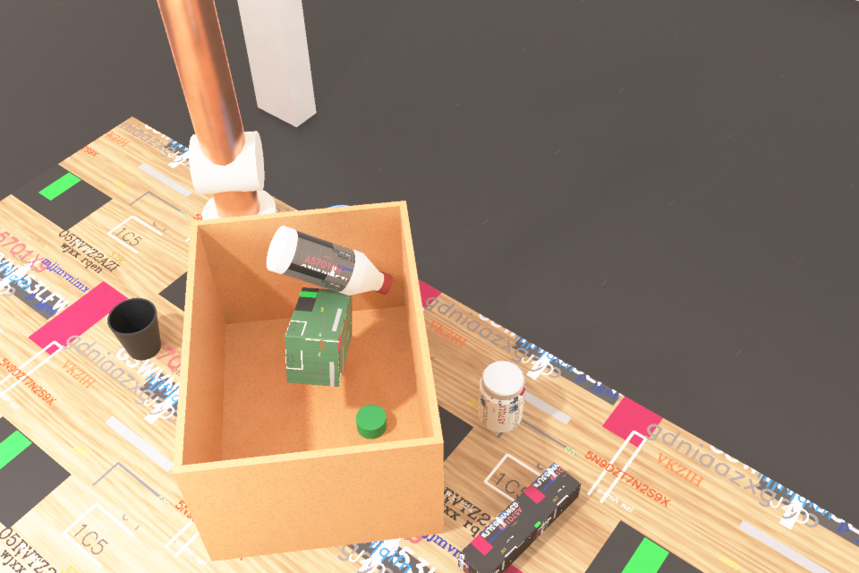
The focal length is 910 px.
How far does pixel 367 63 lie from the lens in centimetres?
316.7

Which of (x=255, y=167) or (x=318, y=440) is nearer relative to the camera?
(x=318, y=440)

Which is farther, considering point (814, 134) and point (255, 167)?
point (814, 134)

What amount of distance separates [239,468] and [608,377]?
1.418 m

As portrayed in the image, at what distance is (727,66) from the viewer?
10.252ft

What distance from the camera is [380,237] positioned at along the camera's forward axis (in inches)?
51.97

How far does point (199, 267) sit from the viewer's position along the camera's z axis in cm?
124.3

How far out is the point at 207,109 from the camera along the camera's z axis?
1.331m

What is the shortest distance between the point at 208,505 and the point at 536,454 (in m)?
0.453

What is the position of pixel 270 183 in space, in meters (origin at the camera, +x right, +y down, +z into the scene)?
(-0.482, -0.314, 2.760)

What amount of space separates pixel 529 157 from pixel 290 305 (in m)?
1.572

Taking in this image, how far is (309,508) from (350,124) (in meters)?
2.012

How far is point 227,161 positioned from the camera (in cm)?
141.9

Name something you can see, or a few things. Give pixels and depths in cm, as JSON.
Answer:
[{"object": "cup", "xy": [133, 321], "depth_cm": 138.5}, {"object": "cylinder", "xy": [371, 422], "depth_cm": 126.9}]

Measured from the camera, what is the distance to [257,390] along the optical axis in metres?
1.335

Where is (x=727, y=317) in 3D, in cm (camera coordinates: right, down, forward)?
(78.1, 8.1, 238.7)

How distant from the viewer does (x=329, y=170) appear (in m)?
2.795

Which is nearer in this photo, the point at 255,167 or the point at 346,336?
the point at 346,336
